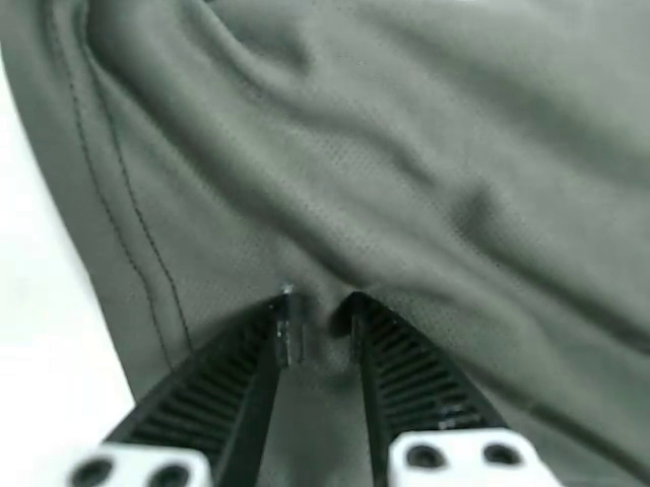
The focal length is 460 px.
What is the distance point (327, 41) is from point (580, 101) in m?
0.065

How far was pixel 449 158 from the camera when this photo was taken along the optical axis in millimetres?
121

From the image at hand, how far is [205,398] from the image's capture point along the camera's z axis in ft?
0.289

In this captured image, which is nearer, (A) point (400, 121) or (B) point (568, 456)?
(A) point (400, 121)

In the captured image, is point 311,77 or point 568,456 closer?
point 311,77

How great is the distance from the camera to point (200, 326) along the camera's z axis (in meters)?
0.128

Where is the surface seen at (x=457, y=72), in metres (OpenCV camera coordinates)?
(0.034, -0.043, 0.116)

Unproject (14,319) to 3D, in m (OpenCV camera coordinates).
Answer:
(-0.089, 0.022, 0.133)

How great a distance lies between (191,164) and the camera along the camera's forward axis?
120 mm

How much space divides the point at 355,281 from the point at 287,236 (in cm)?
2.2

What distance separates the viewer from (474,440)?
0.073m

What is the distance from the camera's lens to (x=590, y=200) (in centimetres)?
12.4

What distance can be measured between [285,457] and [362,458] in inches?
0.92

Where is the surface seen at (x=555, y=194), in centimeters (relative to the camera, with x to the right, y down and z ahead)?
(6.1, -1.3, 12.3)

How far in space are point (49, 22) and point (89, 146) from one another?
3.0 centimetres

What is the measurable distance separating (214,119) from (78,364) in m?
0.084

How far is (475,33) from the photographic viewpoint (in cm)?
11.2

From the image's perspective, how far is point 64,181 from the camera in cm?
11.8

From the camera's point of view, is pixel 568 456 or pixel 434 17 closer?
pixel 434 17

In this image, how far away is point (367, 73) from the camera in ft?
0.382
